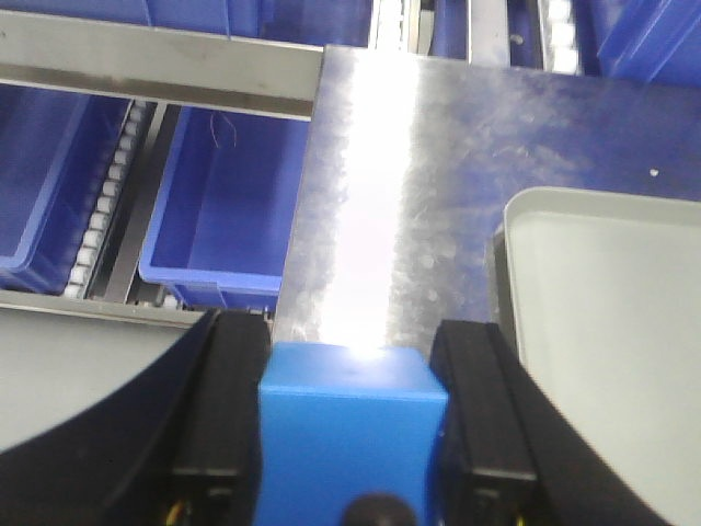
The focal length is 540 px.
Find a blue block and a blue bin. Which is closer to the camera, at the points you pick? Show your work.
Blue block: at (352, 416), depth ≈ 9.1 cm
Blue bin: at (37, 224), depth ≈ 80.0 cm
Compare the depths: 9.1 < 80.0
Closer: blue block
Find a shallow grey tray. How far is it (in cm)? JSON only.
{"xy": [605, 265], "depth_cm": 34.3}
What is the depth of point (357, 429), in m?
0.09
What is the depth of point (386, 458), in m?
0.09
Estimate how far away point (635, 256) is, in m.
0.35
